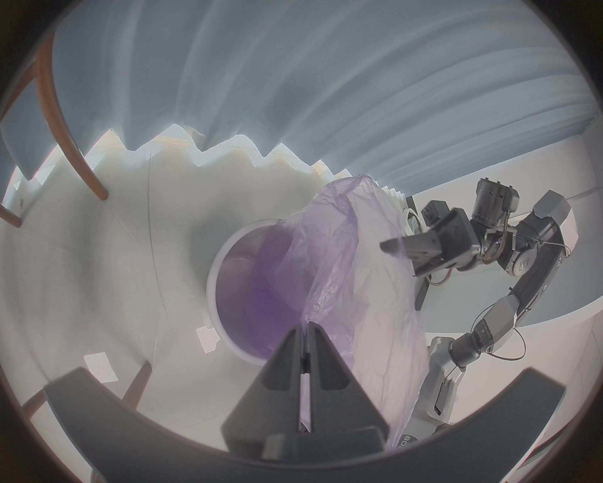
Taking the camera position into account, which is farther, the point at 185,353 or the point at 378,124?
the point at 378,124

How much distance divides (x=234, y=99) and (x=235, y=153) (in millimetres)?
228

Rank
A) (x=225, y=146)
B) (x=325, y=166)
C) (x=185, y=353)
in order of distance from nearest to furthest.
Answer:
(x=185, y=353) < (x=225, y=146) < (x=325, y=166)

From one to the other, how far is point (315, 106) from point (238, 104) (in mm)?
191

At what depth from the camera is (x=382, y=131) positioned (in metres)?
0.505

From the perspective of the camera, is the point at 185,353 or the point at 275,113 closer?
the point at 185,353

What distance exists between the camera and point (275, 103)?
35.0cm

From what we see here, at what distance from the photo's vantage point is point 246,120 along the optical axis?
0.401 metres

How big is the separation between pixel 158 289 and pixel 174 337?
0.373 ft

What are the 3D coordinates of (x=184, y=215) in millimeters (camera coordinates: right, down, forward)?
(-300, -67, 356)

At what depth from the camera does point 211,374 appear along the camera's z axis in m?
0.290

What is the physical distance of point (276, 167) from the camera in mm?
590

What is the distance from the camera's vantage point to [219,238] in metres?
0.409

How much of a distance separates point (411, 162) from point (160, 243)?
122.7 centimetres

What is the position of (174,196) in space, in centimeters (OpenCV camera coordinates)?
(-33.1, -11.8, 34.5)

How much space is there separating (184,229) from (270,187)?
1.046ft

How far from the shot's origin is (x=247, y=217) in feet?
1.567

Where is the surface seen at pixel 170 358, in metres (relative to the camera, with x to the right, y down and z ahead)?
(-0.293, 0.258, 0.246)

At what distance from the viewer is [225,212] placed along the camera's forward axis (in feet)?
1.425

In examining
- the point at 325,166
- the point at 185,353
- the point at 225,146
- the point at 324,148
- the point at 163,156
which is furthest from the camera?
the point at 325,166

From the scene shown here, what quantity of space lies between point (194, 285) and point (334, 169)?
0.732m

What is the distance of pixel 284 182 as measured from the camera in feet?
1.977

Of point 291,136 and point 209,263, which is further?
point 291,136
